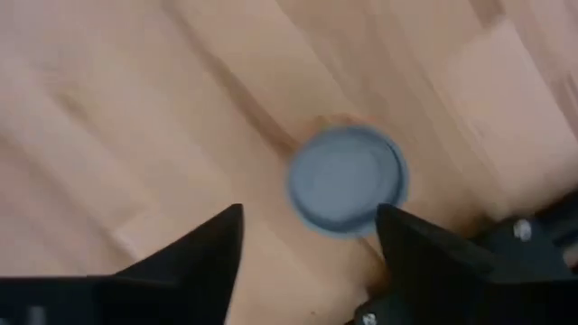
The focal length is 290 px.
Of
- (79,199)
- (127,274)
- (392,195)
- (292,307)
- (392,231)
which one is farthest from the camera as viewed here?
(292,307)

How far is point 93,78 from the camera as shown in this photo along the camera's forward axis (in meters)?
0.18

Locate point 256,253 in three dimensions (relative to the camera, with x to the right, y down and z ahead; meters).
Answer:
(-0.021, 0.065, 0.212)

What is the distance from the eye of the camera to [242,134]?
0.19 m

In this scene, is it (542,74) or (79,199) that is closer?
(542,74)

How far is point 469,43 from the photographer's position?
0.550ft

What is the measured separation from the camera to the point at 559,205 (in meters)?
0.19

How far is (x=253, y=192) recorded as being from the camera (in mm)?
199

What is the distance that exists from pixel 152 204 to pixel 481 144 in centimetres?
22.2

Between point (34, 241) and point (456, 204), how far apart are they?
0.30 metres

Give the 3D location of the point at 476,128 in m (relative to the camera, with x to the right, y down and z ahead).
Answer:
(0.119, -0.022, 0.182)

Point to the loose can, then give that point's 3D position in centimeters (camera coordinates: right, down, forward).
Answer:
[348, 181], at (3.4, 0.9, 16.2)

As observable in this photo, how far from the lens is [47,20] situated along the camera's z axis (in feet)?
0.56

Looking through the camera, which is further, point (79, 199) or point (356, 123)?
point (79, 199)

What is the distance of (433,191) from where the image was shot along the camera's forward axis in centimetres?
19.5

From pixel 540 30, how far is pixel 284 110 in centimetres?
15.2

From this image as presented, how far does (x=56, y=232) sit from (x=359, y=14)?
9.95 inches

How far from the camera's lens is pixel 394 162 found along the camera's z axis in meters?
0.16
